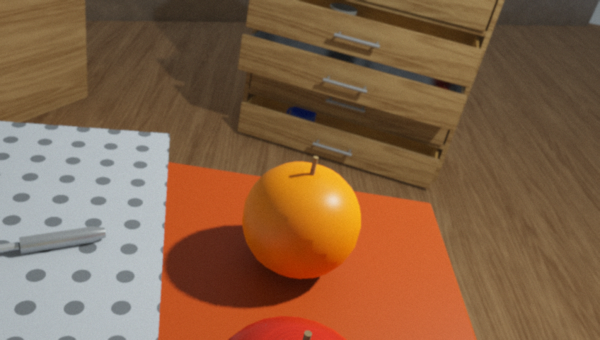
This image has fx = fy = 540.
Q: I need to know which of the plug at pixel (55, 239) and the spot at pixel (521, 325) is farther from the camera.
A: It's the spot at pixel (521, 325).
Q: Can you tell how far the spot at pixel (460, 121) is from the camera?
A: 232.2 cm.
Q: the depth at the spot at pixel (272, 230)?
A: 26.3 cm, roughly.
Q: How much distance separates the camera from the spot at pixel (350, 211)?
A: Roughly 27.2 cm.
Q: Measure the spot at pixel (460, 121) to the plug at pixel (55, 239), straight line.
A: That's roughly 221.6 cm.
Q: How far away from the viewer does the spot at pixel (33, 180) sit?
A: Roughly 32.1 cm from the viewpoint.
